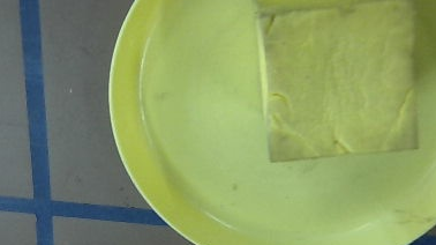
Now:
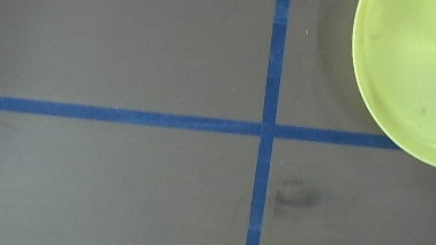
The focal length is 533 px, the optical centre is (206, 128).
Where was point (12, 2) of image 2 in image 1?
out of view
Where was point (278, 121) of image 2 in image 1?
[54, 197]
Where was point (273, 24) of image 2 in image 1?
[26, 82]
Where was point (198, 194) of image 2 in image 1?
out of view
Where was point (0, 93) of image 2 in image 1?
out of view
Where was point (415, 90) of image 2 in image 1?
[222, 163]
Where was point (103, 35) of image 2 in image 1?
out of view
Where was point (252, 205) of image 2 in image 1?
out of view
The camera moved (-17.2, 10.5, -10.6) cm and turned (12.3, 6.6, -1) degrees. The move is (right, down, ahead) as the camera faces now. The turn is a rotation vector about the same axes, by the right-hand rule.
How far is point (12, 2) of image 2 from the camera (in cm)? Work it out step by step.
Match in image 1: out of view, so can't triangulate
Estimated depth ≈ 36.3 cm
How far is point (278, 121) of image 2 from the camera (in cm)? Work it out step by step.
Match in image 1: (54, 197)
Lens distortion: small
Corrected for the turn = (54, 197) rotated by (-12.3, -6.6, 1) degrees = (-28, 321)
Disparity in x = -28 − 278 = -306 px
Pixels from centre = -28 − 206 = -234 px
Depth = (focal length × move right − pixels from centre × move ahead) ÷ disparity = (533 × (-17.2) − (-234) × (-10.6)) ÷ (-306) = (-9167.6 − 2480.4) ÷ (-306) = -11648 ÷ (-306) = 38.1 cm
